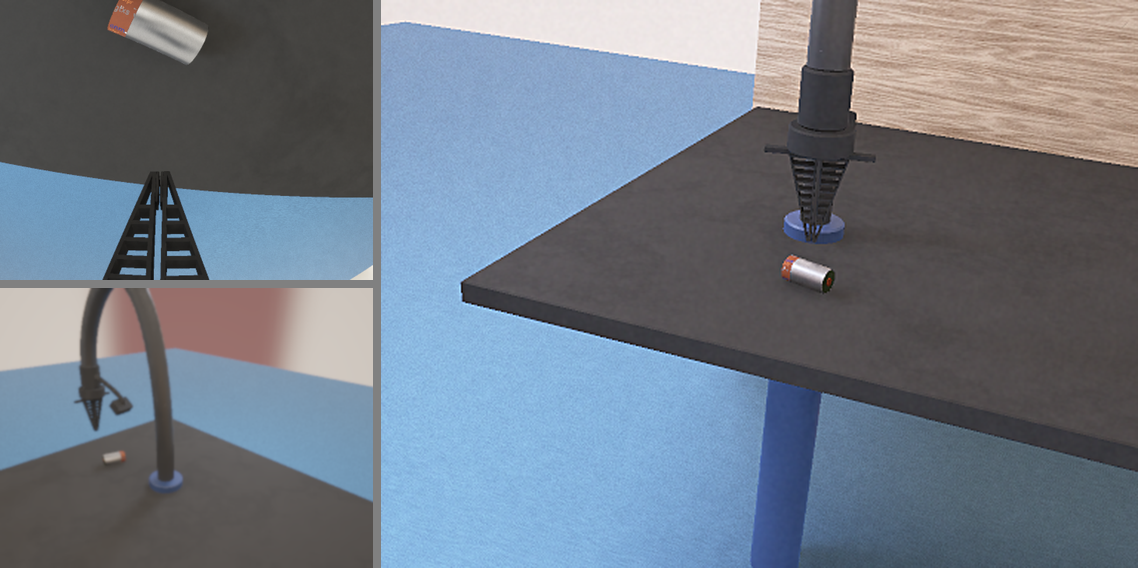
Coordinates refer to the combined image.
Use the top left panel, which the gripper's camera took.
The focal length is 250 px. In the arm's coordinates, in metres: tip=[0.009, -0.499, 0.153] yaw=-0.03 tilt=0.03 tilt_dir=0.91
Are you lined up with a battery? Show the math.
Battery: pixel (159, 28)
Where the gripper would land: (162, 97)
Offset right in the image: about 0.002 m
Offset up in the image: about 0.070 m
Image right, in the arm's axes = (cos(yaw), sin(yaw)) = (cos(-0.03), sin(-0.03)) = (1.000, -0.030)
Image up, in the arm's axes = (-sin(yaw), cos(yaw)) = (0.030, 1.000)
Move = offset right * image right + offset up * image up = 0.002 * (1.000, -0.030) + 0.070 * (0.030, 1.000) = (0.004, 0.070) m
Goal = tip + move = (0.009, -0.499) + (0.004, 0.070) = (0.013, -0.429) m
Distance to move = sqrt(0.004^2 + 0.070^2) = 0.070 m
Lined up (within 0.02 m)? 0.070 >= 0.02, so no
